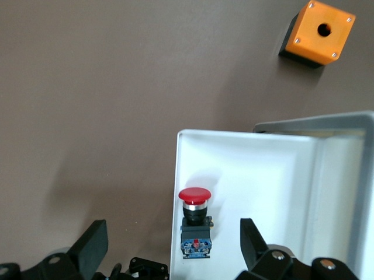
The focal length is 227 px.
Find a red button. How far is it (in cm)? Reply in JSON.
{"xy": [194, 195], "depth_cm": 24.4}
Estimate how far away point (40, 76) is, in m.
0.425
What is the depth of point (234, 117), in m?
0.426
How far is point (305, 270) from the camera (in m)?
0.100
